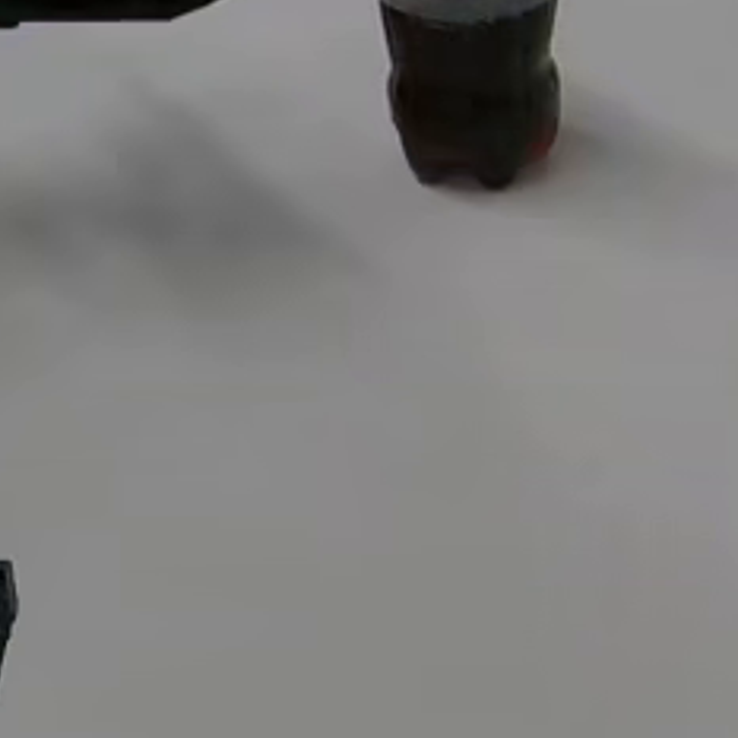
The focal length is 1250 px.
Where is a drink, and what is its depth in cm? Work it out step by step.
Pixel: (473, 90)
Edges: (393, 74), (554, 69)
Size in pixels = sqrt((554 - 393)^2 + (74 - 69)^2) = 161 px
Actual size: about 5.3 cm
Distance = focal length * actual size / size in pixels = 1250 * 5.3 / 161 = 41.1 cm
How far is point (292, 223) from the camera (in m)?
0.430
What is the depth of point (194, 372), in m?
0.380
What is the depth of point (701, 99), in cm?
45.2
